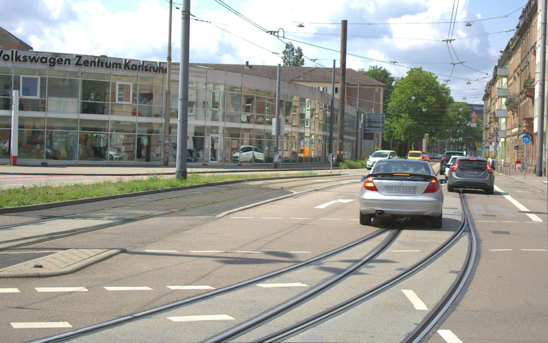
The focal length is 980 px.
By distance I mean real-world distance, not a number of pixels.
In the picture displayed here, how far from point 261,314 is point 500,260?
592cm

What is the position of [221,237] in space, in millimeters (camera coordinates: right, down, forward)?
(-809, 1106, 15577)

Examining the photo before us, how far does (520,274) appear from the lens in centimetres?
1230

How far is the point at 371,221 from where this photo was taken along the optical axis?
19.8m

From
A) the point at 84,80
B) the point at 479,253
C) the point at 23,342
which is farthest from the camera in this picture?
the point at 84,80

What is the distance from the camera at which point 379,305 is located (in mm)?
9626

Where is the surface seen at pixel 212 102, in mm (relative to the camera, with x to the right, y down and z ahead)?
(-4634, -5086, 76358)

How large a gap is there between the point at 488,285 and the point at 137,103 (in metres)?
57.1

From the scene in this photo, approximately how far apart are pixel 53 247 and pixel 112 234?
2.09m

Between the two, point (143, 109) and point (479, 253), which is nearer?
point (479, 253)

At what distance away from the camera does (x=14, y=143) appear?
6811 cm

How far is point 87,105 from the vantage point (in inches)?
2548

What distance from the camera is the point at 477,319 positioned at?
9015 mm

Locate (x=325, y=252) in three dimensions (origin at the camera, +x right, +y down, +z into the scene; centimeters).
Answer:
(77, 122, 1425)

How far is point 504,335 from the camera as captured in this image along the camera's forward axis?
26.6ft

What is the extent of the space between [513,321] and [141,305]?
3.44 meters

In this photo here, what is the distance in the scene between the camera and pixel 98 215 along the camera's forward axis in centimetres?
1925

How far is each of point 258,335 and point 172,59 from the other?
61743 millimetres

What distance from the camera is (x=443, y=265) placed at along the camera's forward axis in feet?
43.0

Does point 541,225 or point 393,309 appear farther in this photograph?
point 541,225

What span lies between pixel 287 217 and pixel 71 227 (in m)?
5.06

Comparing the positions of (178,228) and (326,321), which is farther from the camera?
(178,228)

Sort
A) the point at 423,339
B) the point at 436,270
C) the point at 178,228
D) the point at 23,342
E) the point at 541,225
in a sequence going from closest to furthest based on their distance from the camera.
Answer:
the point at 23,342
the point at 423,339
the point at 436,270
the point at 178,228
the point at 541,225
